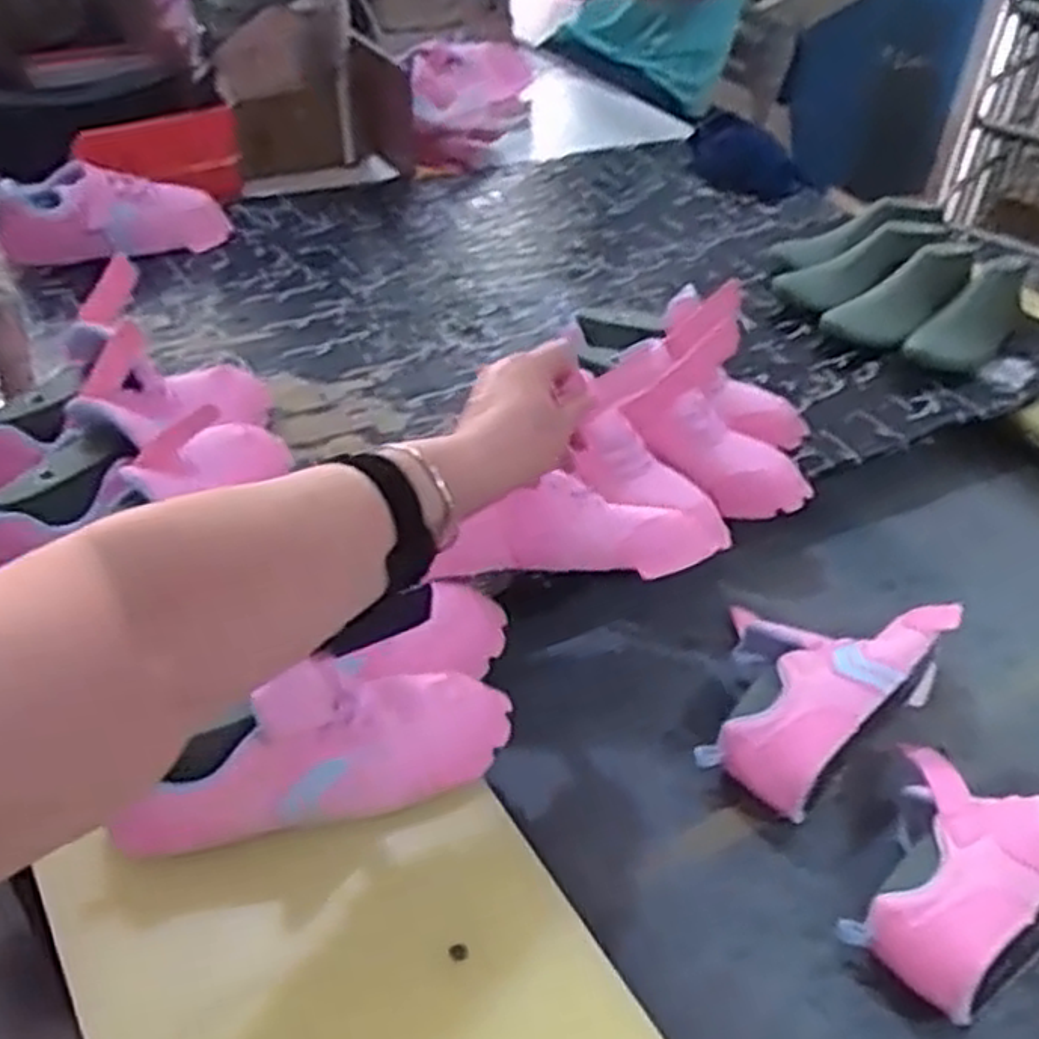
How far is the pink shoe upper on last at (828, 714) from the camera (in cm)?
79.7
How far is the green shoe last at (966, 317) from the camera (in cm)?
116.3
